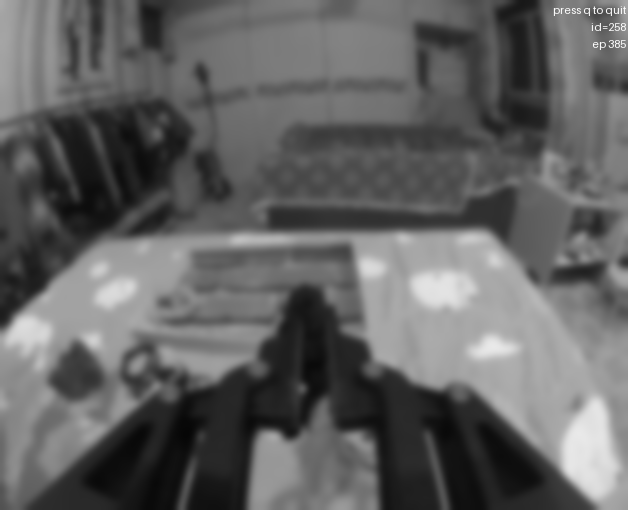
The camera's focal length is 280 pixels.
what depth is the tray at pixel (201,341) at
about 0.33 meters

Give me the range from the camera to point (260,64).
about 2.80 meters

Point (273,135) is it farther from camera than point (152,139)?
yes

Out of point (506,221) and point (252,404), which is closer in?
point (252,404)

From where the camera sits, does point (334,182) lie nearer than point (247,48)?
yes

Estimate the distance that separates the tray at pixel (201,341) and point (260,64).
about 3.48 meters

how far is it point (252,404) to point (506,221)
about 2.02 meters

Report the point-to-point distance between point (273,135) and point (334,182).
about 2.14 meters

